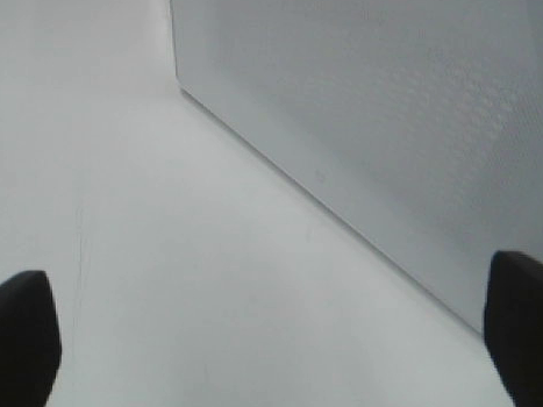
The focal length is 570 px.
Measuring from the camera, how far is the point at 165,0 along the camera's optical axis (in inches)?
24.73

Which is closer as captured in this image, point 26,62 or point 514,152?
point 514,152

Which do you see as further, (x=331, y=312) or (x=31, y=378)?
(x=331, y=312)

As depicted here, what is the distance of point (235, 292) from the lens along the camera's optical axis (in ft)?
1.395

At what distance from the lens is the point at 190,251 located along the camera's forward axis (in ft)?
1.450

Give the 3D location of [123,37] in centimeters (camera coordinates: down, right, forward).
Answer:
(-17.1, -15.3, 58.5)

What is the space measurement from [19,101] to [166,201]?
0.180 meters

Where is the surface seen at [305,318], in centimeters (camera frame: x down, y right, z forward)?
(8.1, 2.4, 41.7)

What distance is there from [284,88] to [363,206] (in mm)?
105

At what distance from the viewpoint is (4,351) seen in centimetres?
10.1

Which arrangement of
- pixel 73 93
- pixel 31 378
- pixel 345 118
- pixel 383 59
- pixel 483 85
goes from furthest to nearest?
pixel 73 93 > pixel 345 118 > pixel 383 59 > pixel 483 85 > pixel 31 378

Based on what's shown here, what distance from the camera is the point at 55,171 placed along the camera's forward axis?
47.8cm

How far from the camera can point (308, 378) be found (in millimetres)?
392

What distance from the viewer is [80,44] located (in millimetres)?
575

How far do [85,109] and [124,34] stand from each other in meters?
0.114

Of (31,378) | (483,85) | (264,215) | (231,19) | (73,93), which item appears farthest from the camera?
(73,93)

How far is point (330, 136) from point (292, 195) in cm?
8.9

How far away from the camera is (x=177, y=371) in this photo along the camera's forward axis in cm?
38.9

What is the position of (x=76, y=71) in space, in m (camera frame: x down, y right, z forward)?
(-0.128, -0.189, 0.551)

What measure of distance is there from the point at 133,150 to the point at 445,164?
274 mm

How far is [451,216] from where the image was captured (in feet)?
1.191

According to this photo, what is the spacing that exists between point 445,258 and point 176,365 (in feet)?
0.636

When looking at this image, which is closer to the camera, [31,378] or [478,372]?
[31,378]
